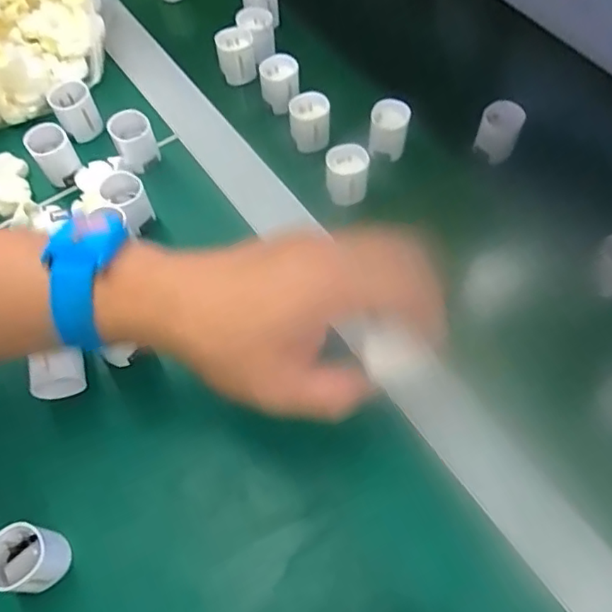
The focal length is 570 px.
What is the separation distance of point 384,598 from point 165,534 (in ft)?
0.418

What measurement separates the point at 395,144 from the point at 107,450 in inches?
11.70

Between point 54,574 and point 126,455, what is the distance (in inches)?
2.93

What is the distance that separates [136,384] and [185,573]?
0.115 meters

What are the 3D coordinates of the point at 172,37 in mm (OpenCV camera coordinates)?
(-136, -274, 580)

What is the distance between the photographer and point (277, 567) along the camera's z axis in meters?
0.302

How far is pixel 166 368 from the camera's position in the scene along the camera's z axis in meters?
0.357

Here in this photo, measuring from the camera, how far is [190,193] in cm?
48.7

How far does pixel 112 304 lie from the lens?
0.838ft

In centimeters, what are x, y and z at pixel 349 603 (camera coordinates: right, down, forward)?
(2.3, 15.4, 29.3)

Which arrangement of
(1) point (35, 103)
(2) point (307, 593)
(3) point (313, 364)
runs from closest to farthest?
(3) point (313, 364) < (2) point (307, 593) < (1) point (35, 103)

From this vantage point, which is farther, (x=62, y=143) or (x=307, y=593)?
(x=62, y=143)

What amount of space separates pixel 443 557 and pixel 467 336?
2.762 feet

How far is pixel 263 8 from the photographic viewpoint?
19.55 inches

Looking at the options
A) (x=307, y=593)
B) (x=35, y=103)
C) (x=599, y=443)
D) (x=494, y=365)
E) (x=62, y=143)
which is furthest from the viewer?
(x=494, y=365)

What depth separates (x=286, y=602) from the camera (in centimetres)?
29.5

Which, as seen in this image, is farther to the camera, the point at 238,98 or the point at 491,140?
the point at 238,98

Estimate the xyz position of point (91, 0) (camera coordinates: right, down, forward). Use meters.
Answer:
(-0.179, -0.255, 0.474)

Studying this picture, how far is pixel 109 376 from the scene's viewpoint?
35.7 cm

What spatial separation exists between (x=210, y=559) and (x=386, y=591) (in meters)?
0.097

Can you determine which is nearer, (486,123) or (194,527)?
(194,527)

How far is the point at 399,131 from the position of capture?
42.4 centimetres

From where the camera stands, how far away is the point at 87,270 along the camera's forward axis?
25.3cm
